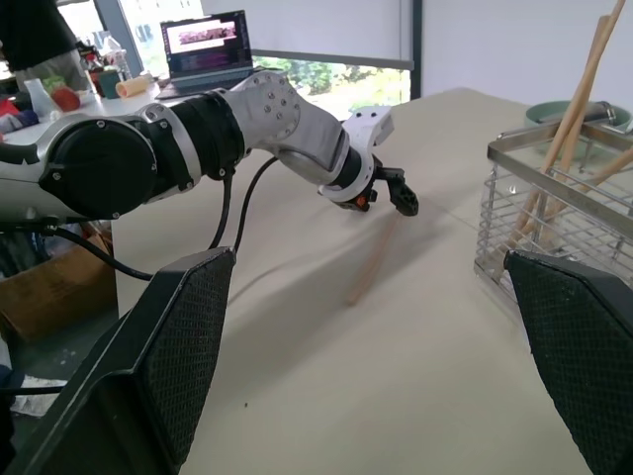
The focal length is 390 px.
camera-to-pixel column 297, row 293 distance	38.5 cm.
camera-to-pixel column 330, row 165 distance	36.8 cm.
camera-to-pixel column 599, row 426 distance	6.8 cm.
camera-to-pixel column 551, row 297 distance	8.2 cm.
camera-to-pixel column 553, row 382 distance	8.2 cm.
camera-to-pixel column 525, row 133 distance	30.8 cm.
